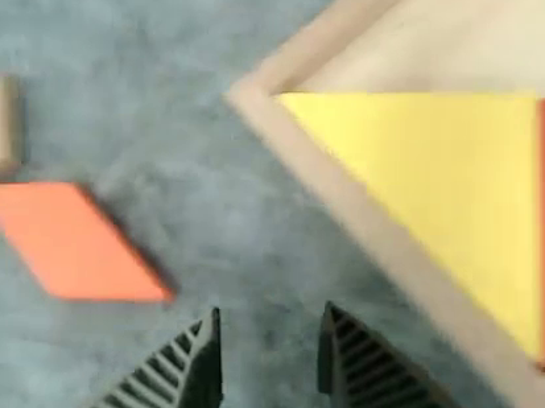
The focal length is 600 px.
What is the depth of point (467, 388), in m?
0.14
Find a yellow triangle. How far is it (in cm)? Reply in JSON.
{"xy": [448, 161], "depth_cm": 13.7}
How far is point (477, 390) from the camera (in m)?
0.14
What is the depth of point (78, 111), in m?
0.17
